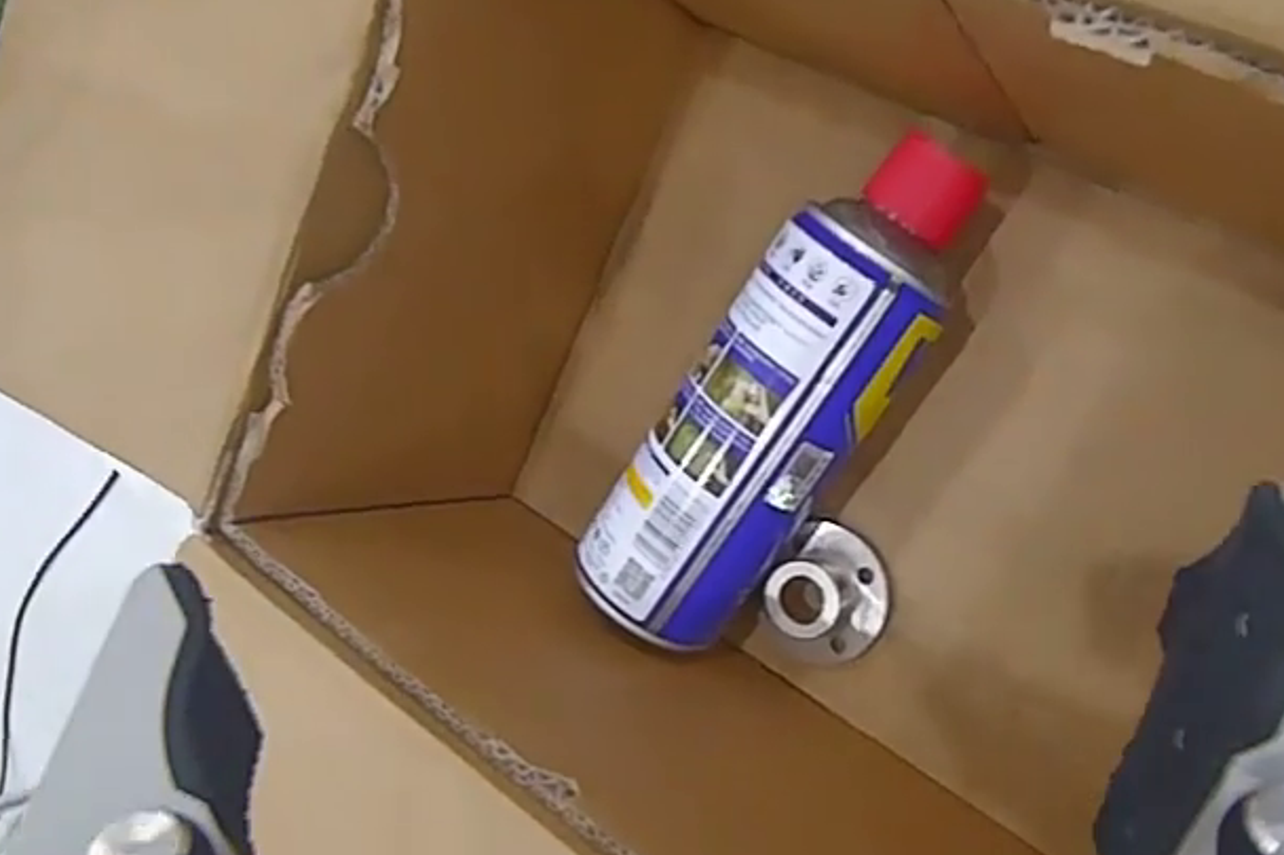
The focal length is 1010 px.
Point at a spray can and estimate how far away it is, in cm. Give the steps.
Location: (809, 355)
Edge pixels: (617, 622), (953, 154)
Span in pixels = sqrt((953 - 617)^2 + (622 - 154)^2) = 576 px
True span: about 19.6 cm
Distance from the camera = focal length * true span / span in pixels = 1010 * 19.6 / 576 = 34.4 cm
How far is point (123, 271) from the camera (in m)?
0.319
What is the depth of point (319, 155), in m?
0.296
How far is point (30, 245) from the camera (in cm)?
32.6
